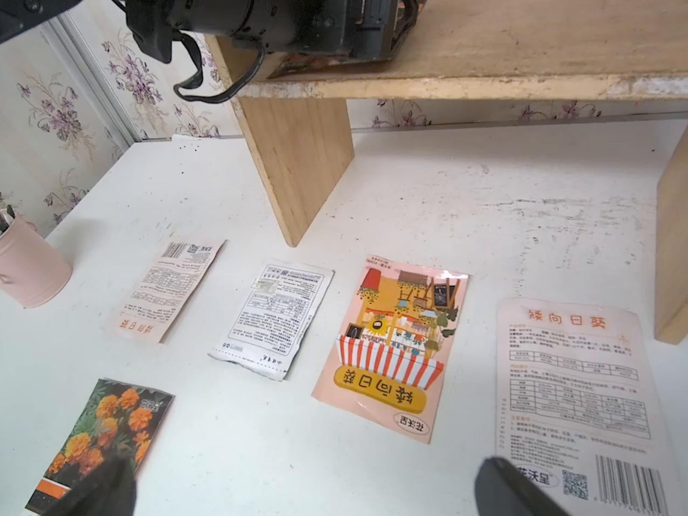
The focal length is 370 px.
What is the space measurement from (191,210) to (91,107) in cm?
42.3

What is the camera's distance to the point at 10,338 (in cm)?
47.7

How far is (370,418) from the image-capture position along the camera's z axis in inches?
13.27

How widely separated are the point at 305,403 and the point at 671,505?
10.71 inches

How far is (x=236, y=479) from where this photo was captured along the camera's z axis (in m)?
0.319

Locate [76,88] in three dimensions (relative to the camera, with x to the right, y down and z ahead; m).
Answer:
(-0.578, -0.339, 0.723)

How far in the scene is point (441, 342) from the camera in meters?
0.375

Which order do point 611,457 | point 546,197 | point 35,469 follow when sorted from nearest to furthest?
point 611,457
point 35,469
point 546,197

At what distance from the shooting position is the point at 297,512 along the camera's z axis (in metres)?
0.296

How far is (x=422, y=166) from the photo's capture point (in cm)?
55.5

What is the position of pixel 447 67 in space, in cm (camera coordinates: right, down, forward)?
(6.8, -12.2, 26.7)

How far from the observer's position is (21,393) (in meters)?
0.415

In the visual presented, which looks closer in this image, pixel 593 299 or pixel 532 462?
pixel 532 462

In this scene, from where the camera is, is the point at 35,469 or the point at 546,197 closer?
the point at 35,469

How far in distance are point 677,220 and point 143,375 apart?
55.5 cm

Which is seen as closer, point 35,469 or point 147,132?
point 35,469

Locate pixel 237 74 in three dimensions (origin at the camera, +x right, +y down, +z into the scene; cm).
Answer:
(-10.2, -16.1, 33.7)

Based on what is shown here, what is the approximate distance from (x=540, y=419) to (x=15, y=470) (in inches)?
20.83

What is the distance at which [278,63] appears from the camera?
33.7 cm

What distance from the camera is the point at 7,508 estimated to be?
1.074 feet

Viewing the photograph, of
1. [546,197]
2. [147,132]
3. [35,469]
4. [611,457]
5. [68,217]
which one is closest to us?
[611,457]

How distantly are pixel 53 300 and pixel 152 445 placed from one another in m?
0.327

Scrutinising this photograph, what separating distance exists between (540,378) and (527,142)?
0.331 meters
